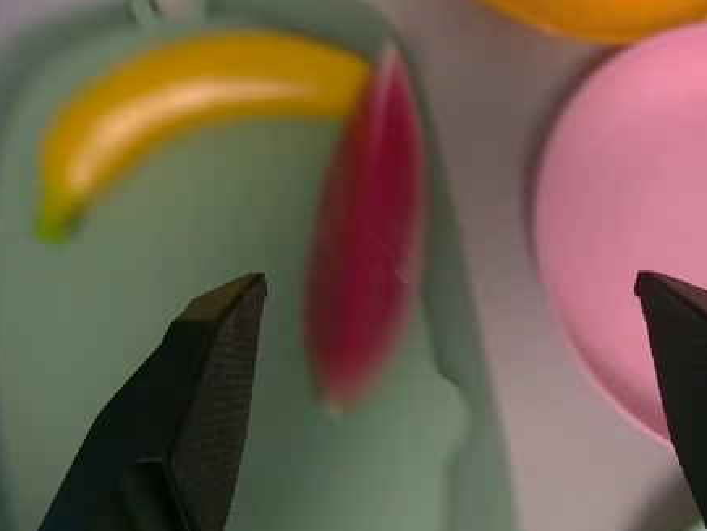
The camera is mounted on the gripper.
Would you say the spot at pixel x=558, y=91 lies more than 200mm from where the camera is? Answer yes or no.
yes
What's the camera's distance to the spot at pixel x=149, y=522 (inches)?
3.3
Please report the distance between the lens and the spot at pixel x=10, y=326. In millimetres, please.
275
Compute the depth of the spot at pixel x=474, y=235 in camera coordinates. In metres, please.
0.275
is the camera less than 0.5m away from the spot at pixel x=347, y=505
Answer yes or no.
yes
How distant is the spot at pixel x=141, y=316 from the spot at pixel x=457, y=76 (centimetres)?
17.4
